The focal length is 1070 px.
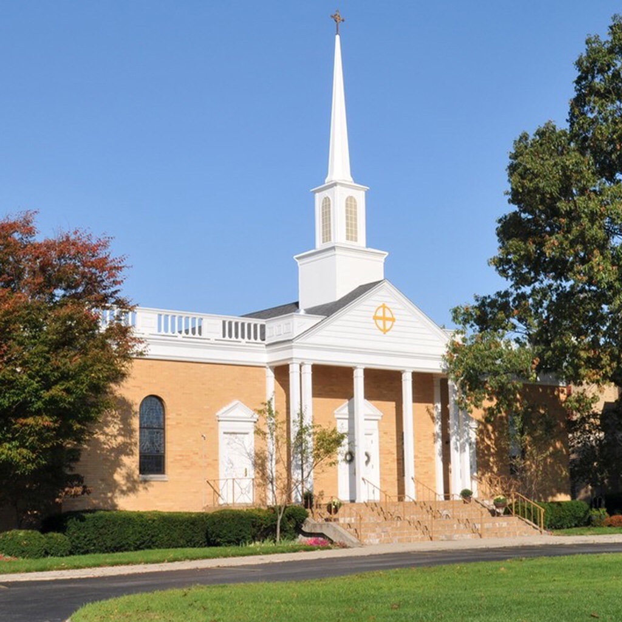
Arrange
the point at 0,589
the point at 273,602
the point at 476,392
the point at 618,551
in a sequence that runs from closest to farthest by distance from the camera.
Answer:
1. the point at 273,602
2. the point at 0,589
3. the point at 618,551
4. the point at 476,392

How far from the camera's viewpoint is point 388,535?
34469 millimetres

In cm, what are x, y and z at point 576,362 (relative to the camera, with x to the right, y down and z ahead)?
(919, 177, 3712)

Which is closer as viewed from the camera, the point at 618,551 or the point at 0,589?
the point at 0,589

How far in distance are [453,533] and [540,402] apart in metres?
10.9

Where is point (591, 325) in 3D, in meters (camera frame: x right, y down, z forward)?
(9.76, 0.50, 37.41)

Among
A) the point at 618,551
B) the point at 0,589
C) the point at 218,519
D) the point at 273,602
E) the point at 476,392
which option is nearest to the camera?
the point at 273,602

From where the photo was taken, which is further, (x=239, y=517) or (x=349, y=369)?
(x=349, y=369)

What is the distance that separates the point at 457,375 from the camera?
3988 centimetres

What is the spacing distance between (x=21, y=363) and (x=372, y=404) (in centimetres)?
1771

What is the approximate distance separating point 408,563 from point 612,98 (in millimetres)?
19510

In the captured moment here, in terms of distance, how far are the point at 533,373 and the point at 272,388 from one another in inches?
372

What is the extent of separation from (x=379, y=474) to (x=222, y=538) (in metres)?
10.5

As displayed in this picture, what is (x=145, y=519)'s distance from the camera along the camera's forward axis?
102 feet

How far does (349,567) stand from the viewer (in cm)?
2395

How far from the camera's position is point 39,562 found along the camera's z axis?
85.4ft

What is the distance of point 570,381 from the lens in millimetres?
38750

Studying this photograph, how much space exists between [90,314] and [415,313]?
1570 cm

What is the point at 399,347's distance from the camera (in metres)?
39.8

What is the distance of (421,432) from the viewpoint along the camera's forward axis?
42.2 meters

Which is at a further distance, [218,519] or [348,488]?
[348,488]

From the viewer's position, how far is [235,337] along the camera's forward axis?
38312mm

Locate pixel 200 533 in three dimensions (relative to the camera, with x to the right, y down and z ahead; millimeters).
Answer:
(-3292, 6611, 31891)
